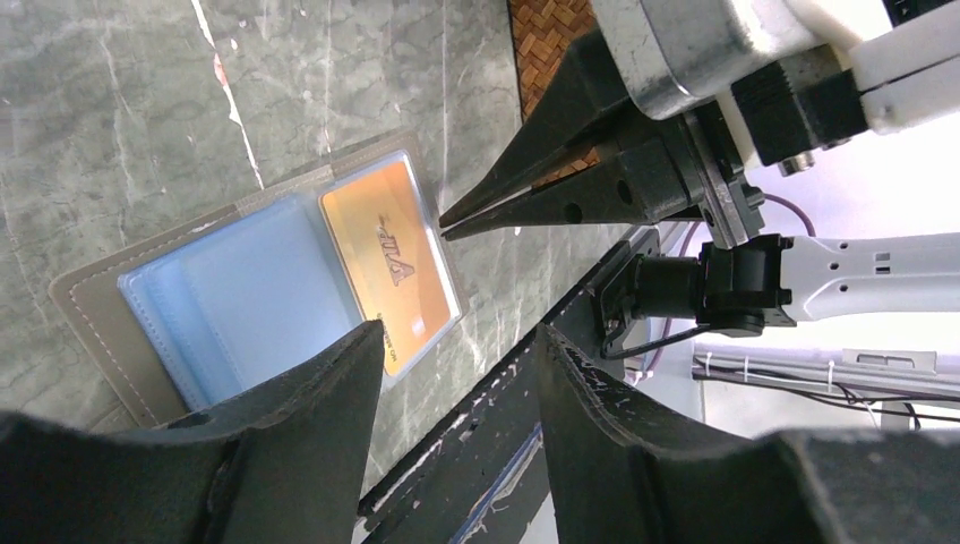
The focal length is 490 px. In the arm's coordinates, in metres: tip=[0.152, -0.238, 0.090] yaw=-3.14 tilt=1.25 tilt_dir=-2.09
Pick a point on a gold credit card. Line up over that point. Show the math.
Gold credit card: pixel (371, 209)
Going straight down, the gripper lands at: (315, 326)
Error right in the picture ≈ 0.025 m
Error up in the picture ≈ 0.050 m
Picture right, in the arm's axes = (cos(yaw), sin(yaw)) = (cos(-3.14), sin(-3.14)) = (-1.000, -0.002)
Picture up, in the arm's axes = (-sin(yaw), cos(yaw)) = (0.002, -1.000)
Move = error right × picture right + error up × picture up = 0.025 × (-1.000, -0.002) + 0.050 × (0.002, -1.000) = (-0.025, -0.050) m
New position = tip + move = (0.152, -0.238) + (-0.025, -0.050) = (0.127, -0.288) m
Distance to move = √((-0.025)² + (-0.050)²) = 0.056 m
Lined up before the move (within 0.02 m)? 0.056 ≥ 0.02, so no
